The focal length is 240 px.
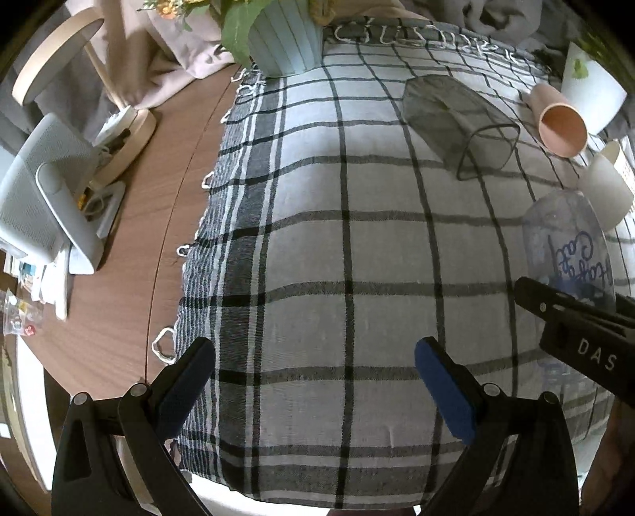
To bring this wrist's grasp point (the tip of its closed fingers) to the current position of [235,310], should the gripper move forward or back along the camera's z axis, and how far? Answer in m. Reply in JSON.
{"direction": "forward", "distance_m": 0.033}

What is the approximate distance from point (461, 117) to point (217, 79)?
42.6cm

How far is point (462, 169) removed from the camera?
0.549ft

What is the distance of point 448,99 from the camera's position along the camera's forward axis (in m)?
0.130

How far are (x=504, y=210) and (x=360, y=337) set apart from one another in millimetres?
157

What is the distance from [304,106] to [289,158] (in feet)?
0.283

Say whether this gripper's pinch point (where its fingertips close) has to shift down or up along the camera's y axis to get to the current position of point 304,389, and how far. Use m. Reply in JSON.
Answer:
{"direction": "down", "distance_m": 0.040}

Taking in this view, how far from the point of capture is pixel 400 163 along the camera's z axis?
0.180 metres

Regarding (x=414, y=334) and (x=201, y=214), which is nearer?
(x=414, y=334)

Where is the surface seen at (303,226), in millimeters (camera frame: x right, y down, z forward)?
(-8, -32, 176)

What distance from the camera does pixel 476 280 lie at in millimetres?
140

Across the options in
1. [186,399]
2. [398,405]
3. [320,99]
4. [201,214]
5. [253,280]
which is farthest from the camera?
[320,99]

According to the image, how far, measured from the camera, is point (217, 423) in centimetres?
13.9

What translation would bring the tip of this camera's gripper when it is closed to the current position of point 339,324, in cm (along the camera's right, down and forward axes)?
(1.6, 0.0, 1.8)

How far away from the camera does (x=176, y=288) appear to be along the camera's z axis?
0.185 meters

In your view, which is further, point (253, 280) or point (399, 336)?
point (253, 280)

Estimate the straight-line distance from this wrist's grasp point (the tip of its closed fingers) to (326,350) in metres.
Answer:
0.023

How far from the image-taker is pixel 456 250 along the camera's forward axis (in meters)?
0.150

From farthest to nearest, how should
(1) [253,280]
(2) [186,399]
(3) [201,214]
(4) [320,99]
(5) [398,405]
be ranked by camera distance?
(4) [320,99]
(3) [201,214]
(1) [253,280]
(5) [398,405]
(2) [186,399]

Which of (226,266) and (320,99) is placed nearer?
(226,266)

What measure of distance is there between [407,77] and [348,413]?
362 millimetres

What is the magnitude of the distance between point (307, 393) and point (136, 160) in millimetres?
400

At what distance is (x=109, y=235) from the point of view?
23.5 cm

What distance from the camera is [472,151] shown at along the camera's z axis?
0.172 m

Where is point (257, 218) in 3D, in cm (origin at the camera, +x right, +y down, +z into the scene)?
(-4.5, -4.0, 18.5)

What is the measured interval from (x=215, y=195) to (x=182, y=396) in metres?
0.179

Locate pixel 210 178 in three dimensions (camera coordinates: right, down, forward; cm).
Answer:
(-10.6, -9.2, 21.9)
